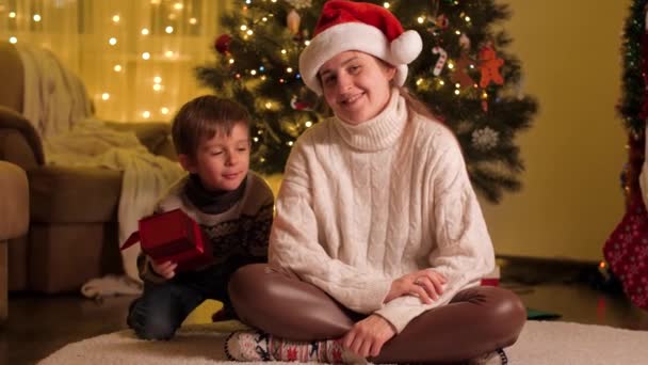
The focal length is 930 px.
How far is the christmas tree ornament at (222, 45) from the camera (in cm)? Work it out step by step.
Edge pixels: (224, 33), (224, 55)
Actual size ≈ 7.4 cm
Size in the image = 55 − 33 = 22 px
Distance from the camera = focal length × actual size / size in the image = 930 × 7.4 / 22 = 312.8 cm
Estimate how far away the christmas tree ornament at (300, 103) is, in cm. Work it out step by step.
Edge pixels: (290, 100), (310, 109)
Actual size ≈ 7.2 cm
Size in the image = √((310 − 290)² + (109 − 100)²) = 22 px
Distance from the camera = focal length × actual size / size in the image = 930 × 7.2 / 22 = 304.4 cm
